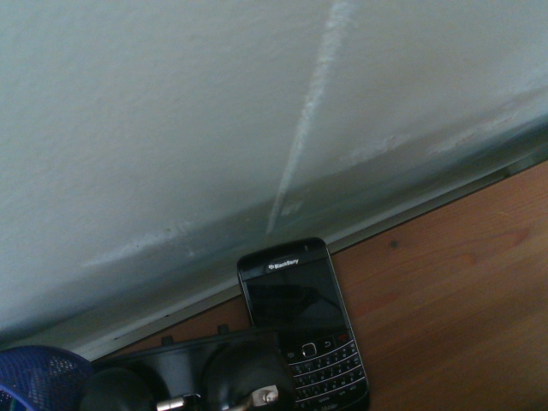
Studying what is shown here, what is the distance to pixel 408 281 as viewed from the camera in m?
0.30

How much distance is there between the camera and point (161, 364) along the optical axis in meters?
0.21

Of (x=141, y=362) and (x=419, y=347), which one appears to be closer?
(x=141, y=362)

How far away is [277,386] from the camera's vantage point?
7.95 inches

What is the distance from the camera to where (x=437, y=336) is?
0.30m

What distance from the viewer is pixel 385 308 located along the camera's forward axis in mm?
300

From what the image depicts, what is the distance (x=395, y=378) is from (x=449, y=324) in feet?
0.14

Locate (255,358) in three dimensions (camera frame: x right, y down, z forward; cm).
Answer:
(-0.8, 6.3, 20.7)

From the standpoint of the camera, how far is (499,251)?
31.2 centimetres

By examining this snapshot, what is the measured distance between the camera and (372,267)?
0.30 metres

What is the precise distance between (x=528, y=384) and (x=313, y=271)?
0.14 metres

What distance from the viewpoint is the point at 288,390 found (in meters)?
0.20

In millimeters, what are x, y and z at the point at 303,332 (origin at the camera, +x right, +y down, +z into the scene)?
(16, 73, 288)

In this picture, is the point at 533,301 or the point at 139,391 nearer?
the point at 139,391

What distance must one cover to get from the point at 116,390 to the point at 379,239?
0.17 meters

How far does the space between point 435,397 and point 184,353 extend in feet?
0.52

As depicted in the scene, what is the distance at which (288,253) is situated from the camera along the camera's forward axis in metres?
0.30

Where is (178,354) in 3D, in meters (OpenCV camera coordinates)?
(-0.039, 0.063, 0.213)

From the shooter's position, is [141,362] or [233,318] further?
[233,318]

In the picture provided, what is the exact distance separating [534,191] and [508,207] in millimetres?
20
